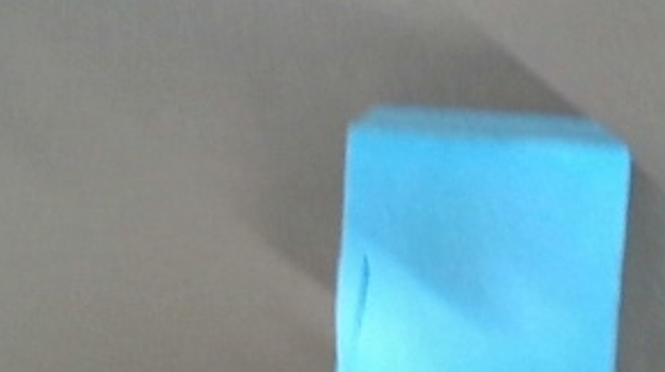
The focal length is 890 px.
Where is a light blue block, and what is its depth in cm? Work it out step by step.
Location: (485, 215)
Endpoints: (341, 257), (620, 277)
Size in pixels = √((620 - 341)² + (277 - 257)²) = 280 px
Physical size ≈ 5.8 cm
Distance = focal length × physical size / size in pixels = 890 × 5.8 / 280 = 18.4 cm
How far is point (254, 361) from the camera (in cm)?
25.5
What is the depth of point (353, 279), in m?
0.189
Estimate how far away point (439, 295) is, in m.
0.188
